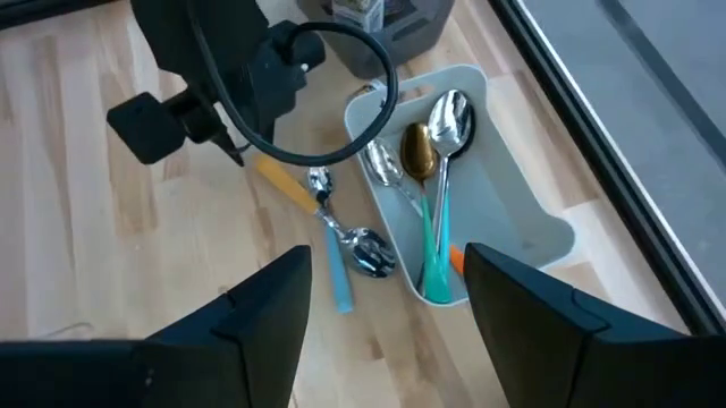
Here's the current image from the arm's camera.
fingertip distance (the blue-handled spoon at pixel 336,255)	257 mm
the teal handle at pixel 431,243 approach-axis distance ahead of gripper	192 mm
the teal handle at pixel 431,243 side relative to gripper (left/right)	right
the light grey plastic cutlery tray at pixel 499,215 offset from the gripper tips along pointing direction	246 mm
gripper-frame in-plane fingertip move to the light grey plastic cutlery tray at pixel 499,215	127 mm to the right / 87 mm down
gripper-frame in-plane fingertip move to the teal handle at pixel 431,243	50 mm to the right / 90 mm down
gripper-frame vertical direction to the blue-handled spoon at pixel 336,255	down
